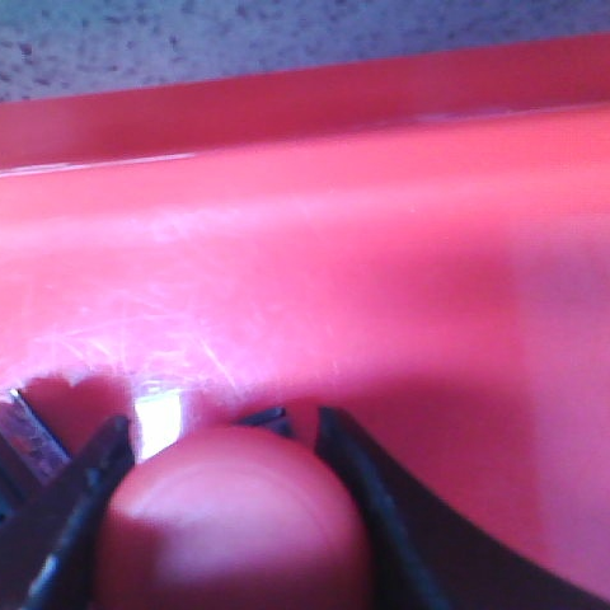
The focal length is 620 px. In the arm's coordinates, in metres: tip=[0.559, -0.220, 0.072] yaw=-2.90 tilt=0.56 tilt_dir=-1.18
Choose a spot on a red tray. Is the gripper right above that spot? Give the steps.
Red tray: at (390, 240)
Where the gripper would land: (236, 462)
Offset right in the picture ≈ 0.037 m
Offset up in the picture ≈ 0.052 m
Picture right, in the arm's axes = (cos(yaw), sin(yaw)) = (cos(-2.90), sin(-2.90)) = (-0.971, -0.239)
Picture up, in the arm's axes = (-sin(yaw), cos(yaw)) = (0.239, -0.971)
Move = offset right × picture right + offset up × picture up = 0.037 × (-0.971, -0.239) + 0.052 × (0.239, -0.971) = (-0.023, -0.059) m
Target = tip + move = (0.559, -0.220) + (-0.023, -0.059) = (0.536, -0.279) m
Length of the move = √((-0.023)² + (-0.059)²) = 0.063 m
Lined up (within 0.02 m)? 0.063 ≥ 0.02, so no
